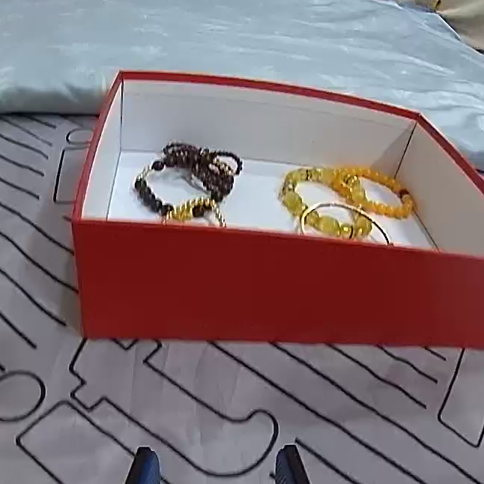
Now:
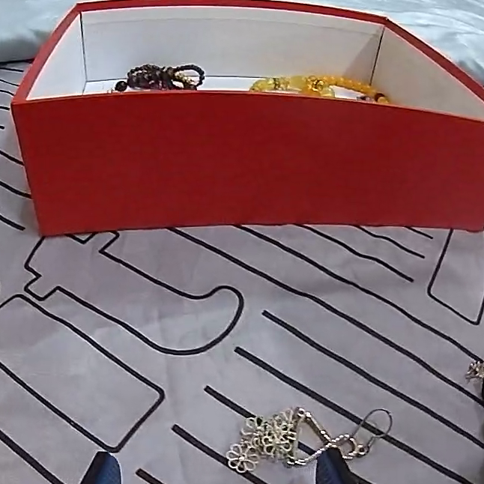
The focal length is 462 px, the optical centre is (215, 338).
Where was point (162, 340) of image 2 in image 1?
[205, 462]
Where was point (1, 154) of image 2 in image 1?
[37, 230]
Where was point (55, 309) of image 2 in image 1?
[103, 422]
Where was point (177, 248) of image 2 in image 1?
[217, 365]
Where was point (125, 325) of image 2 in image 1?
[170, 445]
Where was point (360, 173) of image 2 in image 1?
[391, 306]
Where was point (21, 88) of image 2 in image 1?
[80, 197]
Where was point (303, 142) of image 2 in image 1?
[347, 281]
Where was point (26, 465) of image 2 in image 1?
out of view
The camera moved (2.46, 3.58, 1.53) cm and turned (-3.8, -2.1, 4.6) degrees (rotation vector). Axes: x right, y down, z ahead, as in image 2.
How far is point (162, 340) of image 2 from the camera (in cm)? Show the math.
Same point in image 1: (205, 462)
Lens distortion: small
Without the rotation = (205, 462) rotated by (3.8, 2.1, -4.6) degrees = (231, 429)
Shift in y = 429 - 340 = 89 px
Pixels from centre = 429 - 338 = 91 px
Depth = (focal length * move down - pixels from centre * move ahead) / shift = (462 * 3.58 - 91 * 1.53) / 89 = (1653.96 - 139.23) / 89 = 1514.73 / 89 = 17.0 cm
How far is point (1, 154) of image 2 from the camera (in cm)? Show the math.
Same point in image 1: (37, 230)
Lens distortion: too large to triangulate
Depth ~ 23.0 cm
